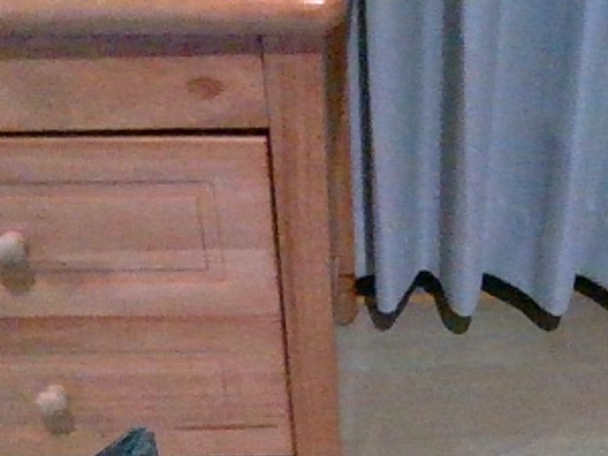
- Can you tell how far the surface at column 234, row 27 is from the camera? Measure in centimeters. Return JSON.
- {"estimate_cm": 54.3}
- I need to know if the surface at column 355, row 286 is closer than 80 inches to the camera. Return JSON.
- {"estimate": true}
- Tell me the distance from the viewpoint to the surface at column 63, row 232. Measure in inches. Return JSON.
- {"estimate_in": 25.1}
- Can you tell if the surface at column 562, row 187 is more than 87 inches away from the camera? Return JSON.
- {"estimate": false}
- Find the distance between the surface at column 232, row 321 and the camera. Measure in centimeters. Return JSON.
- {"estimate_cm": 66.6}
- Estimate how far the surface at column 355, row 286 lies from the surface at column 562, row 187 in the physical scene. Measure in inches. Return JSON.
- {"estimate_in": 13.9}
